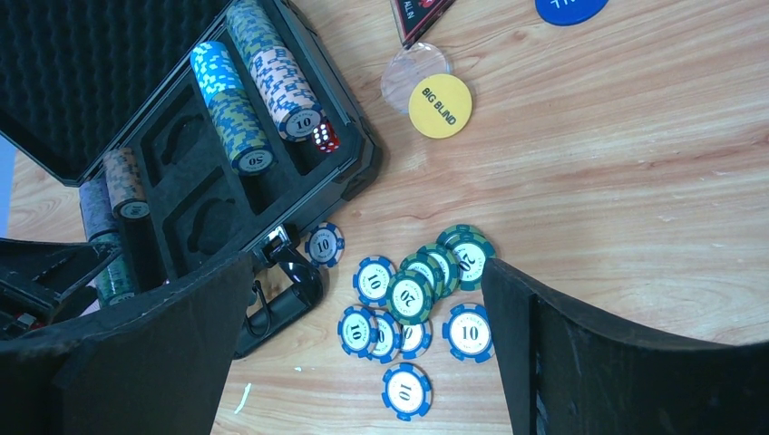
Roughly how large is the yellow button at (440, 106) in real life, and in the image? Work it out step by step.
Real size ≈ 4.7 cm
Edges: (440, 74), (440, 138)
Size in pixels = 138 − 74 = 64 px
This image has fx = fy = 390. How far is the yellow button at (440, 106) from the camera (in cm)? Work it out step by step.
Distance = focal length × real size / size in pixels = 390 × 4.7 / 64 = 28.6 cm
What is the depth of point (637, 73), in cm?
24.2
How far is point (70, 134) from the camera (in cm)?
43.2
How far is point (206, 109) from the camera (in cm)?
35.7
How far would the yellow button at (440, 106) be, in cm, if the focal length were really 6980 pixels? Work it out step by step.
Distance = focal length × real size / size in pixels = 6980 × 4.7 / 64 = 512.6 cm
